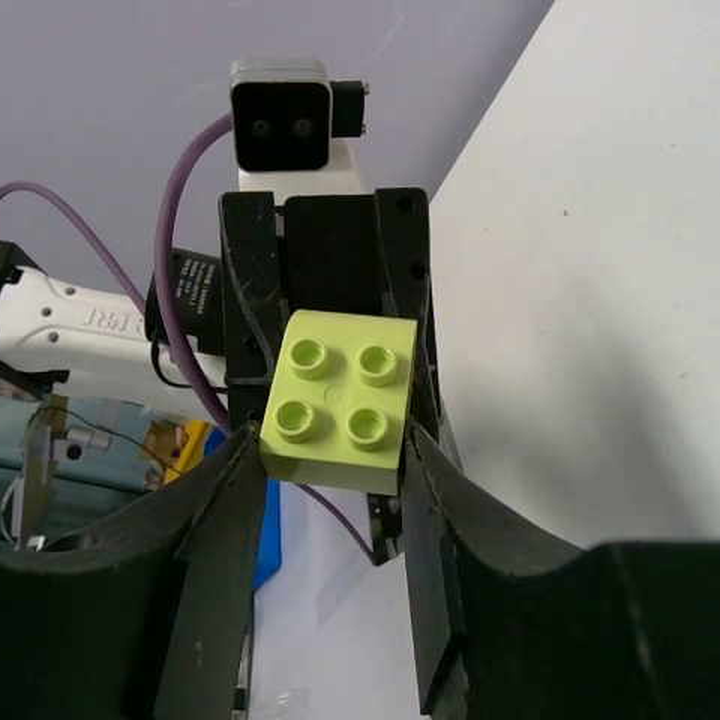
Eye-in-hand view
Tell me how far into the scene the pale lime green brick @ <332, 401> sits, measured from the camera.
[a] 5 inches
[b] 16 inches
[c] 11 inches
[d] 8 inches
a

